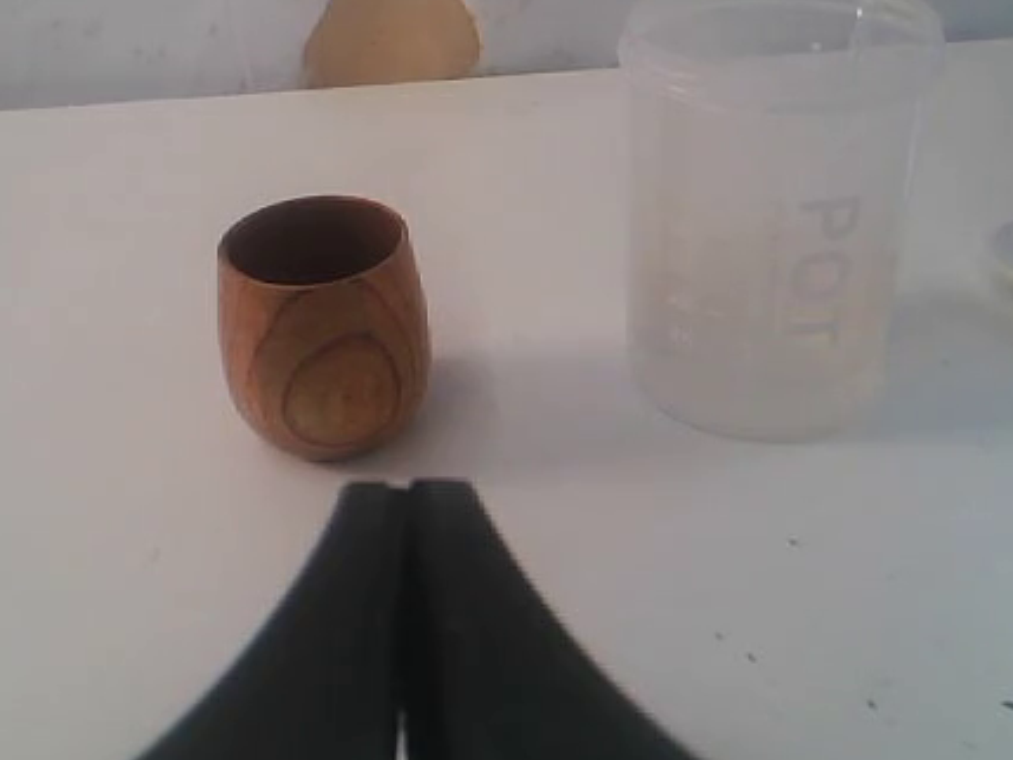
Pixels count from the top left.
(1) is the wooden cup at pixel 319,286 more than 2.9 cm across
Reply YES or NO.
Solution: YES.
(2) Is the frosted cup at pixel 780,88 sitting left or right of the wooden cup at pixel 319,286 in the photo?
Solution: right
(3) To drag the wooden cup at pixel 319,286 across to the frosted cup at pixel 780,88, does it go up or down in the image?
Solution: up
